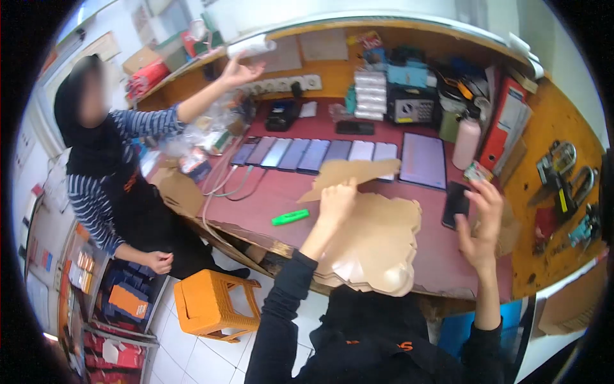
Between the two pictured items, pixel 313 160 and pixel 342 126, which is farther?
pixel 342 126

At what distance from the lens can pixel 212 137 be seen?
77.6 centimetres

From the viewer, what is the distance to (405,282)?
0.37 metres

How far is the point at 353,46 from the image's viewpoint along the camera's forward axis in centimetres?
61.6

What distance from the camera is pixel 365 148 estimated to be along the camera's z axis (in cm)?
63.3

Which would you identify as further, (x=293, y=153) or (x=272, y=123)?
(x=272, y=123)

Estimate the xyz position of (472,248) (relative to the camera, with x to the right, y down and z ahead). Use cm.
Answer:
(22.8, 7.4, 20.8)

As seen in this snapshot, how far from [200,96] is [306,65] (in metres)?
0.58

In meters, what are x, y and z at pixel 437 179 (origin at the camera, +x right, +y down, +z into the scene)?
(0.370, -0.056, 0.510)

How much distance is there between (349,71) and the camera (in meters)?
0.75

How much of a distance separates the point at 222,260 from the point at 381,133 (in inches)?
51.88

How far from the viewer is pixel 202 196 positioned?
678 millimetres

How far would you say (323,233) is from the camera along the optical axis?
14.96 inches

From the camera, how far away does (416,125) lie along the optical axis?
665 mm

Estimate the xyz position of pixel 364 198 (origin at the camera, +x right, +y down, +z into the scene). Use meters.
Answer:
(0.126, 0.002, 0.488)

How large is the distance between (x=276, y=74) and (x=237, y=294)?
1.35 meters

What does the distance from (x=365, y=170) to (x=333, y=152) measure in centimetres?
14.1

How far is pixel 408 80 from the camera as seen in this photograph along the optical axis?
0.56 m

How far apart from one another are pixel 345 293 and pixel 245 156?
61.8 cm

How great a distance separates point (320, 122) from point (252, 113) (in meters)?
0.41

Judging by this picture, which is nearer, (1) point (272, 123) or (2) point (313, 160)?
(2) point (313, 160)
